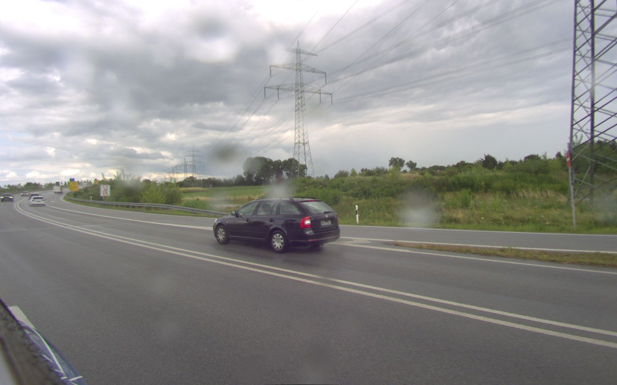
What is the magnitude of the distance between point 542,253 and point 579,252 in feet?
4.29

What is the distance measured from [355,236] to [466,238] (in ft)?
20.9

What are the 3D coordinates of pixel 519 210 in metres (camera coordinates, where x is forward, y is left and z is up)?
(20.86, -14.03, -1.19)

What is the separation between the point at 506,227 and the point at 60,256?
57.6ft

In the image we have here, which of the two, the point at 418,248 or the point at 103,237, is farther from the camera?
the point at 103,237

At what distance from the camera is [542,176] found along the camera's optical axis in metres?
44.2

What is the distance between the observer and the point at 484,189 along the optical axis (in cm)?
4255

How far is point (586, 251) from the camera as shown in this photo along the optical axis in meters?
8.19

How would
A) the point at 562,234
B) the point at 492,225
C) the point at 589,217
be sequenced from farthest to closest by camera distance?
the point at 589,217, the point at 492,225, the point at 562,234

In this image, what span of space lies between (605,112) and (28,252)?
27.9 m

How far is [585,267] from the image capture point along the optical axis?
6716 mm

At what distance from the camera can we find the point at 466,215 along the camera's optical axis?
19063mm

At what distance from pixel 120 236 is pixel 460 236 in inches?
526

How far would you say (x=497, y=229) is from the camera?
14.0 m

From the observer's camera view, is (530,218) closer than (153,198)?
Yes

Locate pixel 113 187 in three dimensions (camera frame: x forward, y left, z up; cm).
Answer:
(4871, 2885, 54)

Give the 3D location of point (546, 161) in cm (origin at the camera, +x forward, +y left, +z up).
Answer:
(5563, -4210, 502)

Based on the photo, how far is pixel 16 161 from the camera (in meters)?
2.66

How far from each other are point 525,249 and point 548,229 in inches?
276

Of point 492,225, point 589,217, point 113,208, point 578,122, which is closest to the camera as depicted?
point 492,225

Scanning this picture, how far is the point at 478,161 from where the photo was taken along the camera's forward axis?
5869cm

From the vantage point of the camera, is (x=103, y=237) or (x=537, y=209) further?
(x=537, y=209)

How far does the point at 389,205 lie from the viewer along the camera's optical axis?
24.7 metres
